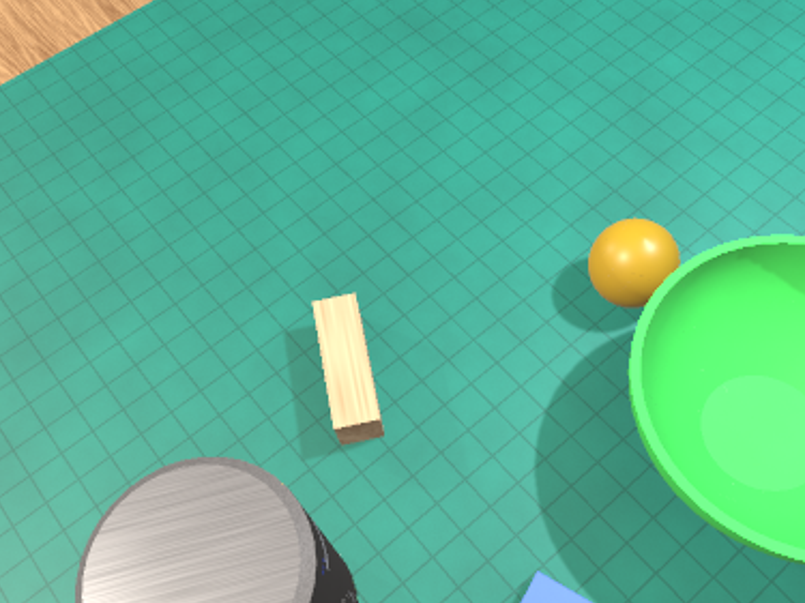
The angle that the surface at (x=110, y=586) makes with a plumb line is 90 deg.
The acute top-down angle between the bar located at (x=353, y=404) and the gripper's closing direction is 77 deg.
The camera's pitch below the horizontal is 59 deg.
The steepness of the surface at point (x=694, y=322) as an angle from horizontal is 51 deg.
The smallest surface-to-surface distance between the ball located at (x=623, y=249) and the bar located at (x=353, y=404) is 11.6 cm.
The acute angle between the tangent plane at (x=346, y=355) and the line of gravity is 90 deg.
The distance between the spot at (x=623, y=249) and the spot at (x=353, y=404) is 14.5 cm.
